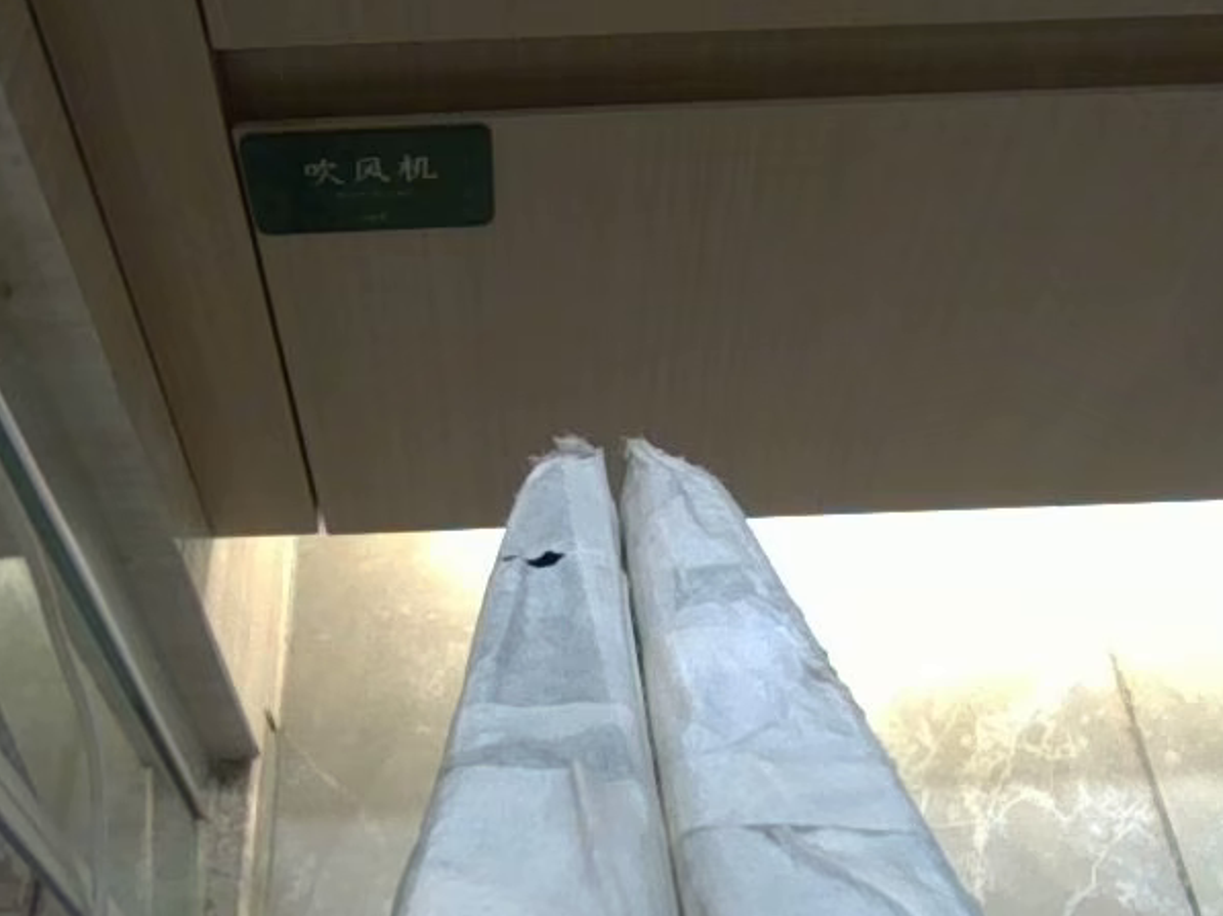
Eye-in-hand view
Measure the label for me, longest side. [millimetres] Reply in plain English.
Roughly 103 mm at its longest.

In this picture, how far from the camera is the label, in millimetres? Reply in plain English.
Looks like 550 mm.

